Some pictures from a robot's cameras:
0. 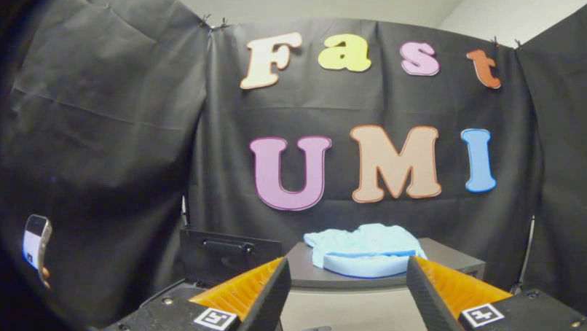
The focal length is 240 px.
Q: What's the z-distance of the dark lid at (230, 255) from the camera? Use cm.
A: 62.9 cm
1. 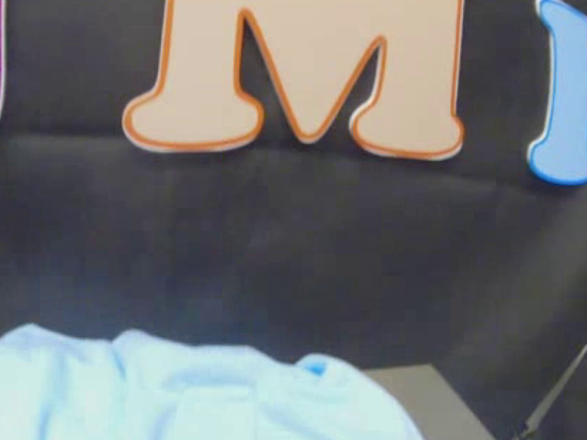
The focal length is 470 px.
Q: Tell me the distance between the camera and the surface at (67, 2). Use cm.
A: 29.7 cm
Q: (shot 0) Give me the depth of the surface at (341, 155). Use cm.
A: 80.3 cm
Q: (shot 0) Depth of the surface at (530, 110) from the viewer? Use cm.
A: 64.3 cm
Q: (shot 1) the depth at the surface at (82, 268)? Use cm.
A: 38.7 cm
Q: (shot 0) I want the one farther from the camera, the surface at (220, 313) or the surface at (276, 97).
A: the surface at (276, 97)
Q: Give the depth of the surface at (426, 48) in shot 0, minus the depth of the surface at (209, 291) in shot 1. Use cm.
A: 38.5 cm
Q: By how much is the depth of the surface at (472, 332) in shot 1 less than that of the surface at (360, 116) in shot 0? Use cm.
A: 25.8 cm
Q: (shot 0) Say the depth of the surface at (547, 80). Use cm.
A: 52.2 cm
